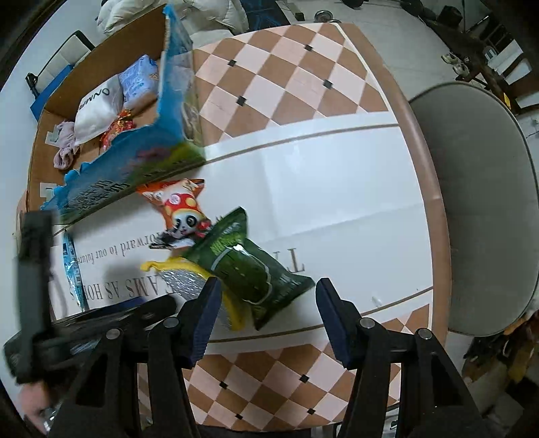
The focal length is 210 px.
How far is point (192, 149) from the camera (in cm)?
19.3
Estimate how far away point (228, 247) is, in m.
0.19
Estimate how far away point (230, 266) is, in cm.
18.7
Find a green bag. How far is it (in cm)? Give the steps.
Location: (253, 276)
Edges: (210, 230), (285, 306)
Span in pixels = sqrt((285 - 210)^2 + (306 - 230)^2) = 107 px
True span ≈ 10.4 cm
Distance = focal length * true span / span in pixels = 210 * 10.4 / 107 = 20.4 cm
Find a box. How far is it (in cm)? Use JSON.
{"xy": [163, 146], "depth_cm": 16.4}
